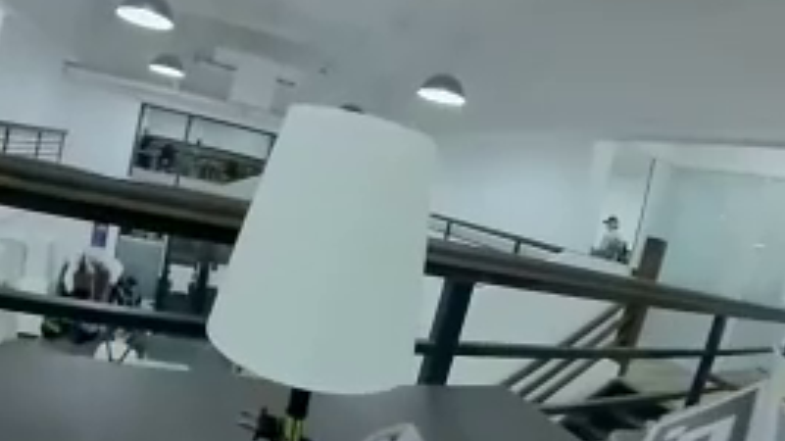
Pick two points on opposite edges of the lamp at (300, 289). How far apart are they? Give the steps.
True span ≈ 13.6 cm
Endpoints: (221, 279), (419, 304)
Span in the image = sqrt((419 - 221)^2 + (304 - 279)^2) = 200 px
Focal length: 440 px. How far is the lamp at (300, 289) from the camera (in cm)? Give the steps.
Distance = focal length * true span / span in the image = 440 * 13.6 / 200 = 29.9 cm
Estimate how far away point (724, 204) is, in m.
4.115
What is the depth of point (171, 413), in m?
0.529
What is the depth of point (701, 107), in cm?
303.6
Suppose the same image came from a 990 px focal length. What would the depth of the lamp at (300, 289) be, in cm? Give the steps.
Distance = focal length * true span / span in the image = 990 * 13.6 / 200 = 67.3 cm
